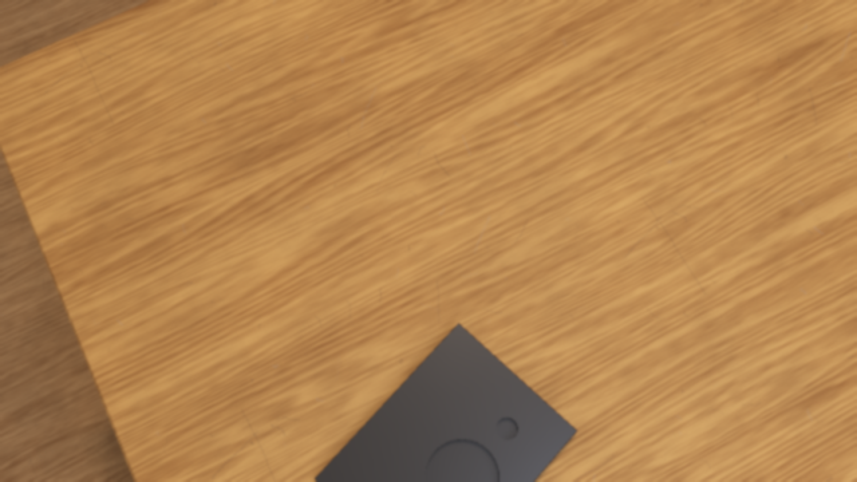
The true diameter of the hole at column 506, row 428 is 13 mm.
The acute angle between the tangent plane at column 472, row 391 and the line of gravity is 90°.
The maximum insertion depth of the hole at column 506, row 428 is 4 mm.
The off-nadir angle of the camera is 16°.
